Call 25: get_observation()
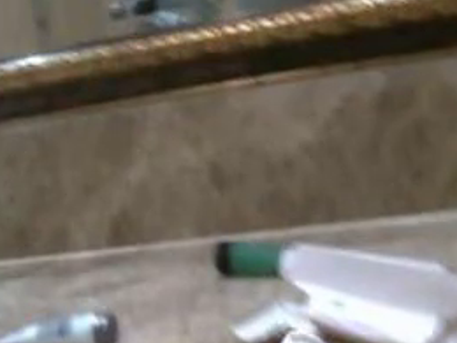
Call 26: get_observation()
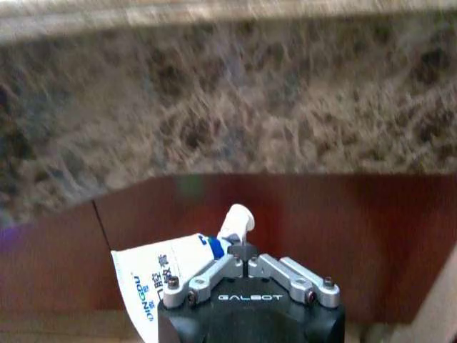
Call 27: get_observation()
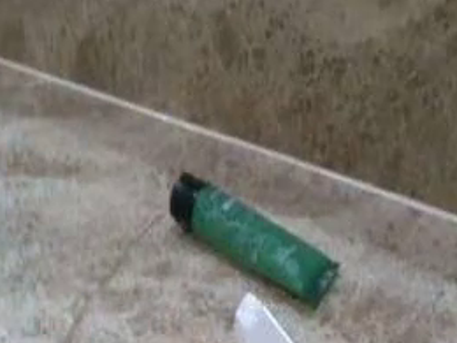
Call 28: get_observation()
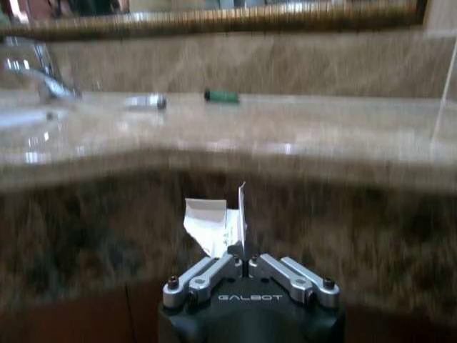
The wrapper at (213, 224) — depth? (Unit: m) about 0.252m
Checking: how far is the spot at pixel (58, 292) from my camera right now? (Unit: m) about 0.396m
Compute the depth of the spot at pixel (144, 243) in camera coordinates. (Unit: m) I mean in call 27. about 0.347m
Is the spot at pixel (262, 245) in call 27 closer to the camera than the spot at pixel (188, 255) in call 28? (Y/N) Y
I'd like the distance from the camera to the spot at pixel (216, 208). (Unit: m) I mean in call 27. about 0.332m
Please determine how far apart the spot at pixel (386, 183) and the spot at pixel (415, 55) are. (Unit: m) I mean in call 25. about 0.103m
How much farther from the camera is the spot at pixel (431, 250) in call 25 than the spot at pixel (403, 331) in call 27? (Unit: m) 0.237m
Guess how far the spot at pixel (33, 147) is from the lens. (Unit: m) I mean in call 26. about 0.307m
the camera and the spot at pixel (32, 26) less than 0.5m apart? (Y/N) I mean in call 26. Y
